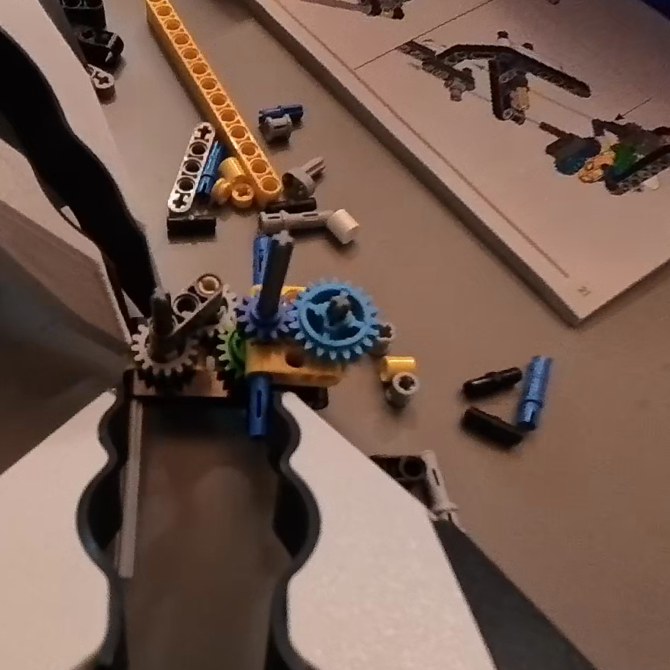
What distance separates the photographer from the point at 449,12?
26.7 cm

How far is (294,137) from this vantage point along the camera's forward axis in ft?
0.745

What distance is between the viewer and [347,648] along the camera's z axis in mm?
68

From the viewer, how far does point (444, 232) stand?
0.713 feet

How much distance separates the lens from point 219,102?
22.1 centimetres

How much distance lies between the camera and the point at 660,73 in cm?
26.9

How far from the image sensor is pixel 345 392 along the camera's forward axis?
179 mm

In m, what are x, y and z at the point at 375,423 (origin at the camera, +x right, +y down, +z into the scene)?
(0.010, 0.027, 0.175)

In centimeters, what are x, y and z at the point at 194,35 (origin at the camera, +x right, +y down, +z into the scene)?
(-5.7, -11.1, 24.3)

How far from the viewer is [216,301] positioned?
0.492ft

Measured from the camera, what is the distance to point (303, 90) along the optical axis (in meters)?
0.239
